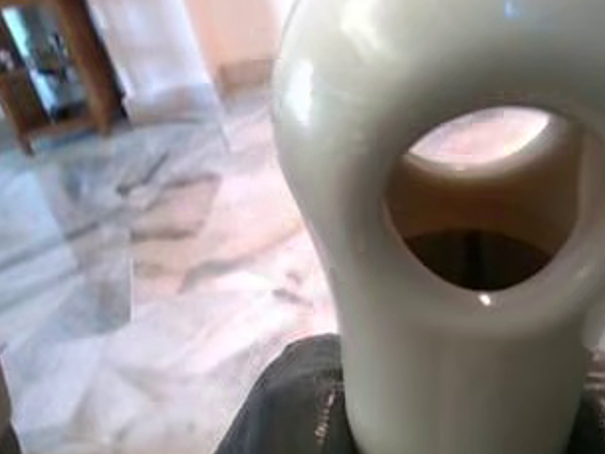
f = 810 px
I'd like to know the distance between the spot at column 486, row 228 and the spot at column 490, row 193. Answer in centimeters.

Roughly 0.3 centimeters.

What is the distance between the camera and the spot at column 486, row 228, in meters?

About 0.070 meters from the camera.

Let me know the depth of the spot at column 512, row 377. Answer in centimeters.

6.0 centimeters or so.

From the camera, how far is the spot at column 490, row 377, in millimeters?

Somewhere near 60 millimeters.

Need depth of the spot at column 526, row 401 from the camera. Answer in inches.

That's 2.4 inches.

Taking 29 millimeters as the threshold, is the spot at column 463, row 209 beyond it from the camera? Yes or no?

yes

